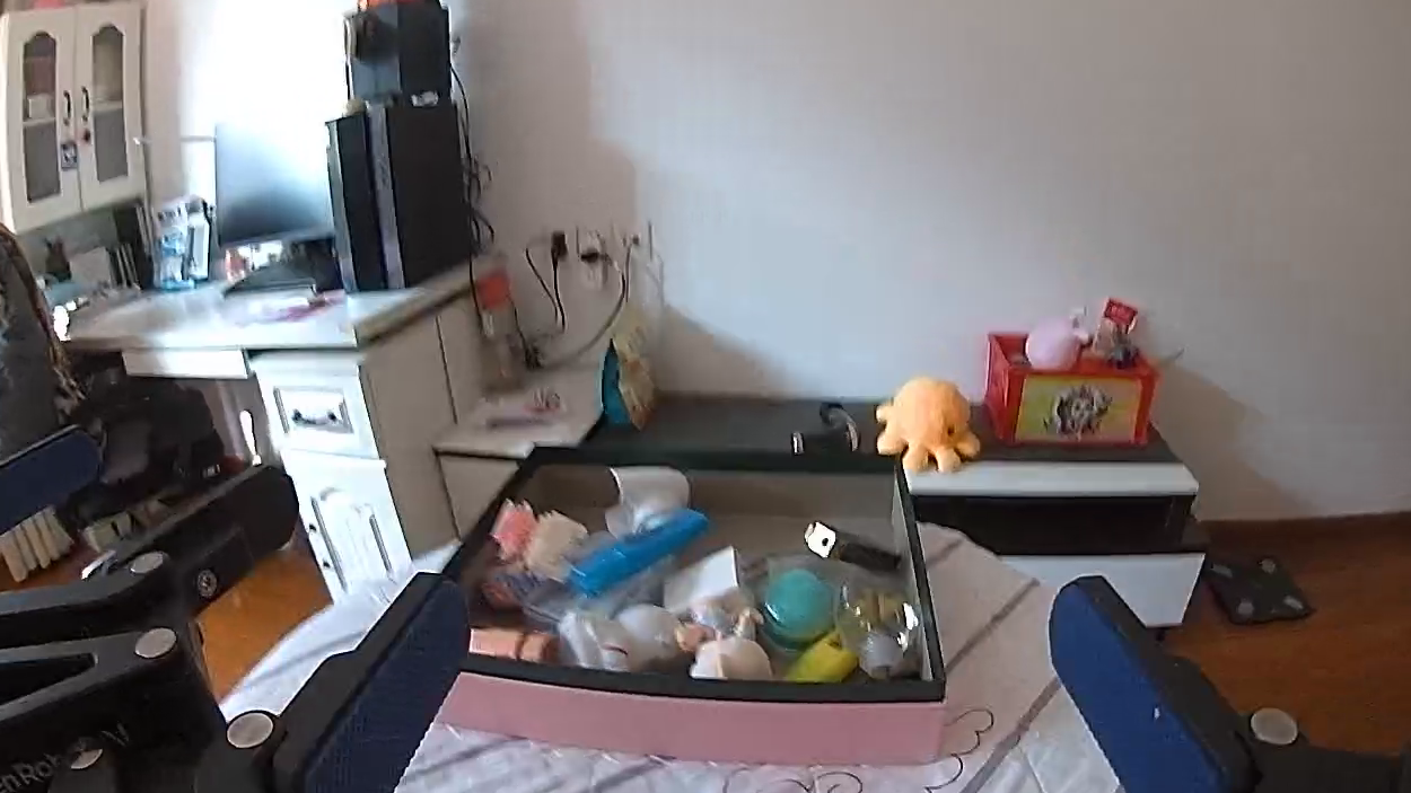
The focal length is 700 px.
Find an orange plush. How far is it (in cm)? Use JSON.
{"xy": [927, 413], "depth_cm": 121.4}
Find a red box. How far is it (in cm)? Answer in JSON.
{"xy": [1096, 403], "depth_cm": 123.8}
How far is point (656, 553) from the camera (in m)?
0.41
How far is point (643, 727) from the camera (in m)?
0.30
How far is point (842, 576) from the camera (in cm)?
39.9
